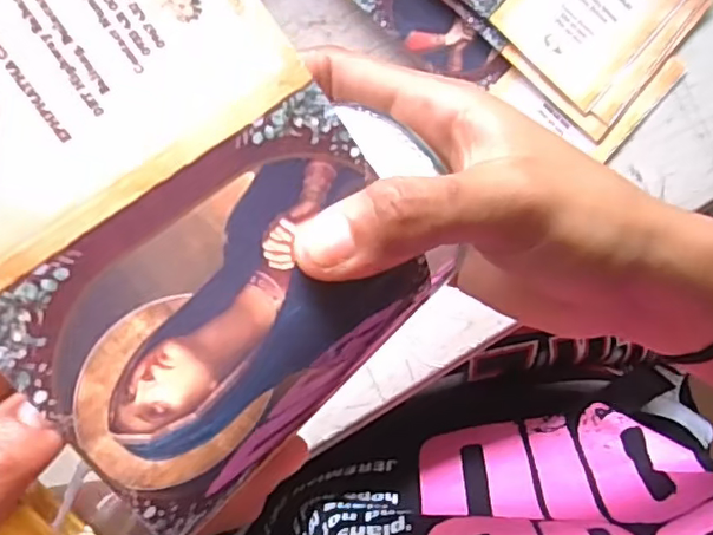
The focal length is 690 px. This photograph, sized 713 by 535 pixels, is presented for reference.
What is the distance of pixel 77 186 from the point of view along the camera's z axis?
157 mm

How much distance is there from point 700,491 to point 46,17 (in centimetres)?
30.8

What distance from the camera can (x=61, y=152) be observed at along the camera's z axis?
0.156 meters

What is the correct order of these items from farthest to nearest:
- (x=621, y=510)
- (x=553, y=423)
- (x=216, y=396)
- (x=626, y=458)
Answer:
(x=553, y=423) > (x=626, y=458) > (x=621, y=510) > (x=216, y=396)

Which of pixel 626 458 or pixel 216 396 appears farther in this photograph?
pixel 626 458

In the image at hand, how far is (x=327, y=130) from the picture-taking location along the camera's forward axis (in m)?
0.184

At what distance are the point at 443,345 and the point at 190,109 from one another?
19.8cm

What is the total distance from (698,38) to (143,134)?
29.5 centimetres

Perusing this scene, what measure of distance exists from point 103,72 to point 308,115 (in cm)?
4.8

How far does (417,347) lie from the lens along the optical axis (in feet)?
1.094

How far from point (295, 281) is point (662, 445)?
0.280 metres

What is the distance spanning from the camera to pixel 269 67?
7.04 inches

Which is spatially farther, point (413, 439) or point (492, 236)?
point (413, 439)

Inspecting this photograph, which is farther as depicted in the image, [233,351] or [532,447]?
[532,447]

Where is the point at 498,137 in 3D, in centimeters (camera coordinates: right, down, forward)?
(4.4, -3.9, 20.5)

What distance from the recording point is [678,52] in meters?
0.338

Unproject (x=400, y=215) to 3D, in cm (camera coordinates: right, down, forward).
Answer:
(1.2, -1.3, 17.0)

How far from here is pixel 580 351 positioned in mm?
451

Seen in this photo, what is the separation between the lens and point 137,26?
16.7 cm

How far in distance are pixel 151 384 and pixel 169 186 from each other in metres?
0.045

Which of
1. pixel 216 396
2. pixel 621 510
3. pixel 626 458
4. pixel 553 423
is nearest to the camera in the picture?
pixel 216 396

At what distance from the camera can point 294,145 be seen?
0.181 meters

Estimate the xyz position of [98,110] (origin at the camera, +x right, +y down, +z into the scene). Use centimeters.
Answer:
(-5.5, -3.4, 16.1)
